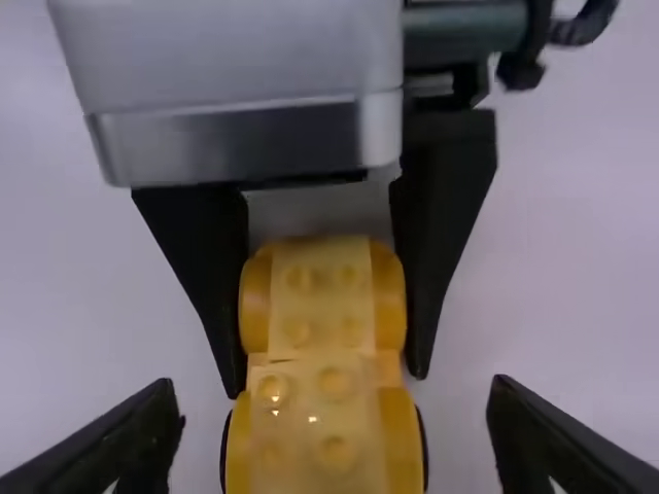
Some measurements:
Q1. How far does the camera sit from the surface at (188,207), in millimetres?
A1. 112

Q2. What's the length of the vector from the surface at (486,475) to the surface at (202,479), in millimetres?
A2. 99

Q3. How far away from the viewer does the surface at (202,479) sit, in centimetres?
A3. 14.0

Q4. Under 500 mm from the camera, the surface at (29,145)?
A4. Yes.

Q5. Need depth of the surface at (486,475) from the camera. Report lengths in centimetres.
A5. 13.9

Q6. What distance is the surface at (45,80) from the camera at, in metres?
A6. 0.228

